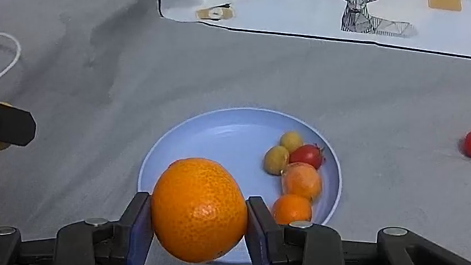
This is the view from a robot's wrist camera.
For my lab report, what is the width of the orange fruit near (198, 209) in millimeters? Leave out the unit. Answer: 28
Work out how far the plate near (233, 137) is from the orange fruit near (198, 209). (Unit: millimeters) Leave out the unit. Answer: 349
